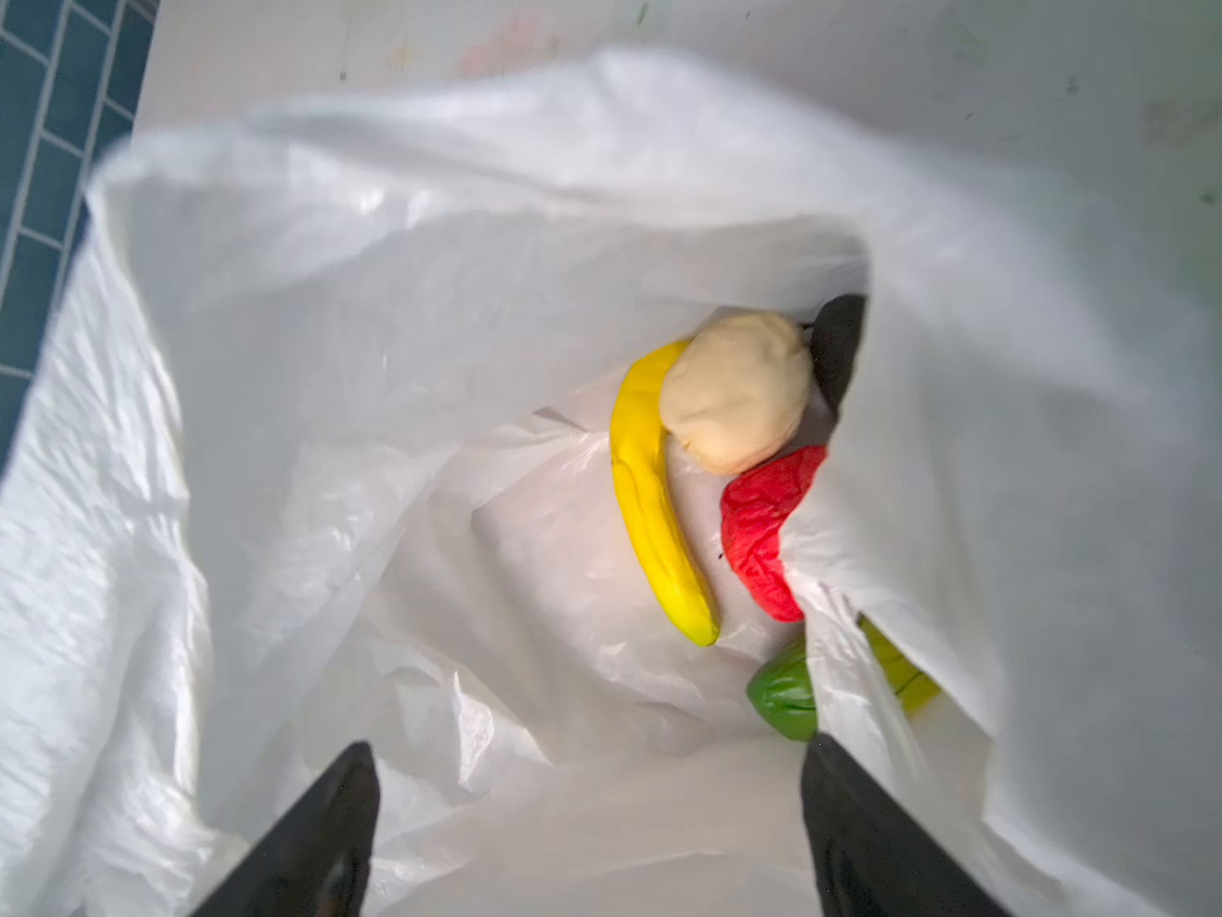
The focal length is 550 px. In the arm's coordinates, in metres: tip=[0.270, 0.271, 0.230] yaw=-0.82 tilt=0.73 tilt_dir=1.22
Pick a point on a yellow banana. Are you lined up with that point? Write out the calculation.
Yellow banana: pixel (662, 553)
Where the gripper would land, going straight down: (727, 618)
Error right in the image ≈ -0.027 m
Error up in the image ≈ 0.032 m
Image right, in the arm's axes = (cos(yaw), sin(yaw)) = (cos(-0.82), sin(-0.82)) = (0.682, -0.731)
Image up, in the arm's axes = (-sin(yaw), cos(yaw)) = (0.731, 0.682)
Move = error right × image right + error up × image up = -0.027 × (0.682, -0.731) + 0.032 × (0.731, 0.682) = (0.005, 0.042) m
Goal = tip + move = (0.270, 0.271) + (0.005, 0.042) = (0.275, 0.313) m
Length of the move = √(0.005² + 0.042²) = 0.042 m
Lined up (within 0.02 m)? 0.042 ≥ 0.02, so no
